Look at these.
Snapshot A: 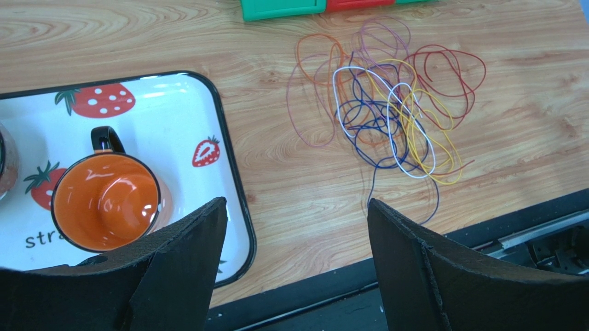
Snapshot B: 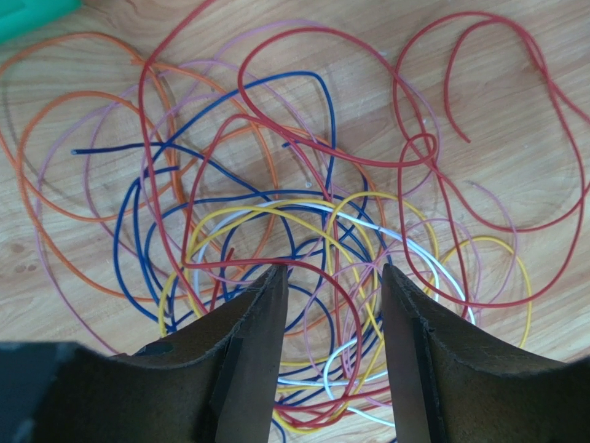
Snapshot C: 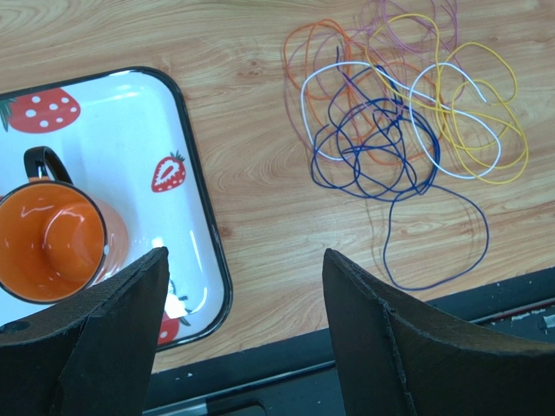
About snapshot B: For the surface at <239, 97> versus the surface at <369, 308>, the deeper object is the surface at <369, 308>.
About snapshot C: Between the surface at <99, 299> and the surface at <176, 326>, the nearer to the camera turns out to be the surface at <99, 299>.
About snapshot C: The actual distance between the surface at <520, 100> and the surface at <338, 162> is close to 22.5 centimeters.
